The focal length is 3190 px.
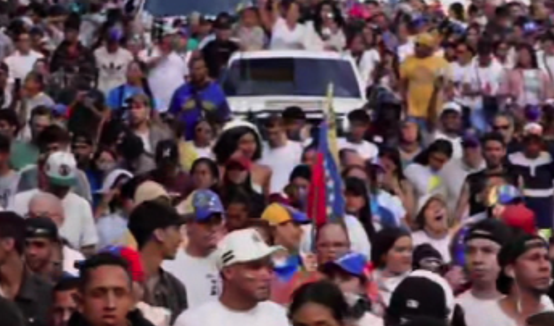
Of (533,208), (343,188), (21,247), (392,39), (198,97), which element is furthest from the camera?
(392,39)

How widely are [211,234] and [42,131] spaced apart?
6925 mm

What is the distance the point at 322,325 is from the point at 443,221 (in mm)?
7972

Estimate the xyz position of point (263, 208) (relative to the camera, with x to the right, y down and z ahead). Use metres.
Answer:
(-0.08, 0.26, 17.79)

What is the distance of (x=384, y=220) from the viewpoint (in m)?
19.9

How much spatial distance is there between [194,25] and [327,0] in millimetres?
5403

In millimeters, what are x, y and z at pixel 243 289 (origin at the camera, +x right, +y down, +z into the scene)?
(-114, 437, 11043)

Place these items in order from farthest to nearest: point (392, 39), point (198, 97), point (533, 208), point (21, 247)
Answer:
point (392, 39) > point (198, 97) > point (533, 208) > point (21, 247)

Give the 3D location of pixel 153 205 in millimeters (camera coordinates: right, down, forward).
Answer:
(-521, 180, 13520)

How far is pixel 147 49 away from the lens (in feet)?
119

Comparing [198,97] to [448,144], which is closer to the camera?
[448,144]

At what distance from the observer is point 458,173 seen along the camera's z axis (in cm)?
2256

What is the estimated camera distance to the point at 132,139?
2257cm

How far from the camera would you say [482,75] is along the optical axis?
104 feet

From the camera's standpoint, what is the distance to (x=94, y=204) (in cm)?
2062

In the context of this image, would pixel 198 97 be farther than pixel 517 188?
Yes

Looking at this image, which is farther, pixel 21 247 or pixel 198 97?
pixel 198 97

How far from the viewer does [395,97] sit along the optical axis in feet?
99.1

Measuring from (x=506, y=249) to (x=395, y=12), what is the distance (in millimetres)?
35258

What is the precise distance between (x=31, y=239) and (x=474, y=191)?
749 centimetres

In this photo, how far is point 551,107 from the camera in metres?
26.7

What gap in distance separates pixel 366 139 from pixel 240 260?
1372cm

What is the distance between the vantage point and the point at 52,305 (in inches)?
468
